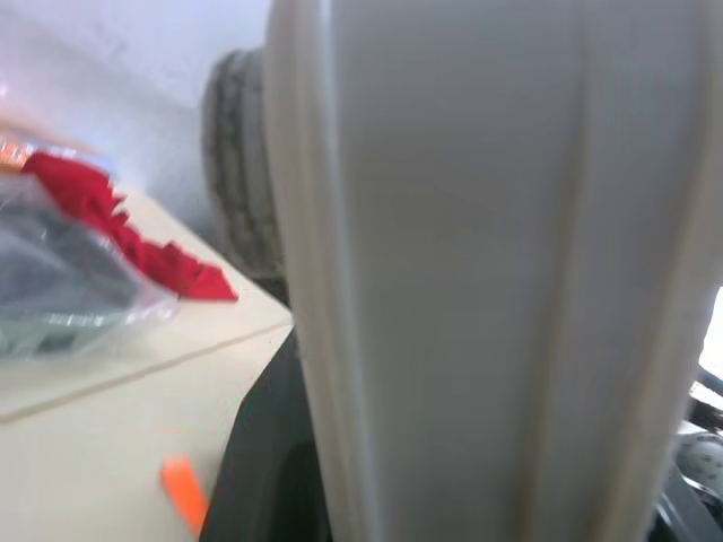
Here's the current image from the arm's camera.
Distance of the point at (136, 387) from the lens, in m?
0.366 m
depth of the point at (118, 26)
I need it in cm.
62.8 cm
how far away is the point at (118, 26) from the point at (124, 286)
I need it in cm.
44.1 cm
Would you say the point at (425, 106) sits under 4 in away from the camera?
Yes
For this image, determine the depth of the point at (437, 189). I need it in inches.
1.8 in
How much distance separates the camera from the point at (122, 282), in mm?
415 mm
